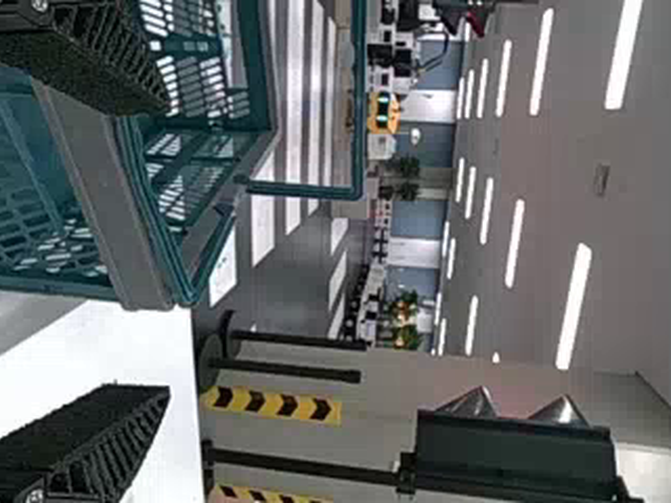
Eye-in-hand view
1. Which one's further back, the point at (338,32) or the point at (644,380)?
the point at (338,32)
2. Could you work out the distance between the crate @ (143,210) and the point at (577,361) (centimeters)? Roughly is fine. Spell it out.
four hundred thirty-nine centimetres
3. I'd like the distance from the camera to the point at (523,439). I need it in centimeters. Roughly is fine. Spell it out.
one hundred sixty-seven centimetres
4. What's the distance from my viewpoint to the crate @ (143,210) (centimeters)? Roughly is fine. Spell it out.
twenty-six centimetres
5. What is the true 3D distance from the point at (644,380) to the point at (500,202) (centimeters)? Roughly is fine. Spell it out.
four hundred eighty-seven centimetres
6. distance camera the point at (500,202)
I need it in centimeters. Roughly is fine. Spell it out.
seven hundred forty-one centimetres
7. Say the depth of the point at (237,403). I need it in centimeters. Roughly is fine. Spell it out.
two hundred fifty-eight centimetres
